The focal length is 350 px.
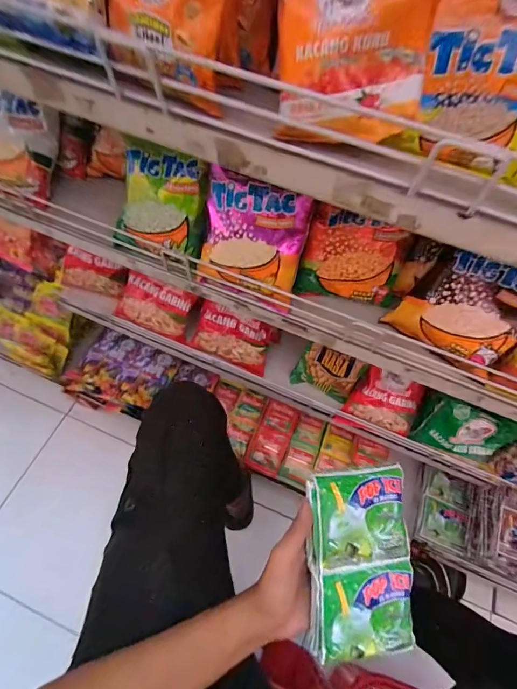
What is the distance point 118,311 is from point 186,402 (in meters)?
0.25

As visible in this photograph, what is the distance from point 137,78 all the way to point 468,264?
0.33 metres

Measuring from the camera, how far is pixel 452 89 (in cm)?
21.9

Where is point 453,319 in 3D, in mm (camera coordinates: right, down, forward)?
(205, -26, 369)

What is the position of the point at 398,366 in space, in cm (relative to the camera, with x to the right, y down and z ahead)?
(16.2, 2.5, 40.7)

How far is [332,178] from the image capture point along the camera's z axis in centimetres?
25.7

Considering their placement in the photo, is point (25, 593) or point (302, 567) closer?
point (302, 567)

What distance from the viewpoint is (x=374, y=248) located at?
375 millimetres

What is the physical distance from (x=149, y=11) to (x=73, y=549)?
1282 mm

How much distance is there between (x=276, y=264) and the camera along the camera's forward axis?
0.38 m

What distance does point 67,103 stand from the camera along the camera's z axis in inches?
11.26

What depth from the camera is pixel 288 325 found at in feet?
1.42

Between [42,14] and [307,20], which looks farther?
[42,14]

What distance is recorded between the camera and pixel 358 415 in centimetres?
58.9

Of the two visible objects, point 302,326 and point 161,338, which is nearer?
point 302,326

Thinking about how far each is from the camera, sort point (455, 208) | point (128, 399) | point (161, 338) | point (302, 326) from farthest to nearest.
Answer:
point (128, 399) > point (161, 338) > point (302, 326) > point (455, 208)

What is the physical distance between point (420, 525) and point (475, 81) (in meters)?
0.79

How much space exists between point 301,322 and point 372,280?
9.4 cm

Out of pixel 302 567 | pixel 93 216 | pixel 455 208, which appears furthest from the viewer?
pixel 93 216

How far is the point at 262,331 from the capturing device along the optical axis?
0.61 metres

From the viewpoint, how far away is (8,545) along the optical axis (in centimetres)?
91.4

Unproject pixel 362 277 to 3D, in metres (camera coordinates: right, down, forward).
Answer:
(0.117, -0.075, 0.394)

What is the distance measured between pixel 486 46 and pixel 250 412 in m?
0.74
